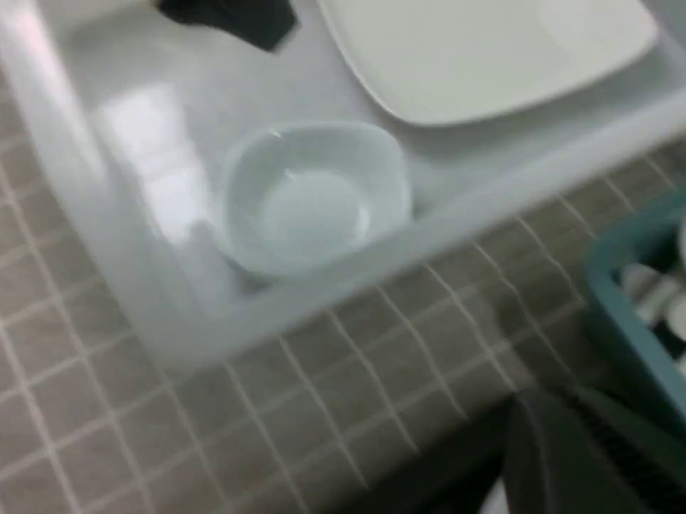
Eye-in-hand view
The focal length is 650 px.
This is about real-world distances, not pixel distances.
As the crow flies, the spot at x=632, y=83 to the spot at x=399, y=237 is 33.0 centimeters.
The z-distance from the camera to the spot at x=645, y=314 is 43.1 centimeters.
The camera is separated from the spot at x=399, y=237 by 31.2 centimeters.
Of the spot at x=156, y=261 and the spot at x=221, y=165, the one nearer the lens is the spot at x=156, y=261.
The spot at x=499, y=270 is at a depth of 46.5 centimeters.
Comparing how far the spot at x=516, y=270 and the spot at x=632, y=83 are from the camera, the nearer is the spot at x=516, y=270.
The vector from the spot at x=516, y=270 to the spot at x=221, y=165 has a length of 22.8 centimeters.
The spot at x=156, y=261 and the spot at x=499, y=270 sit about 25.3 centimeters from each other.
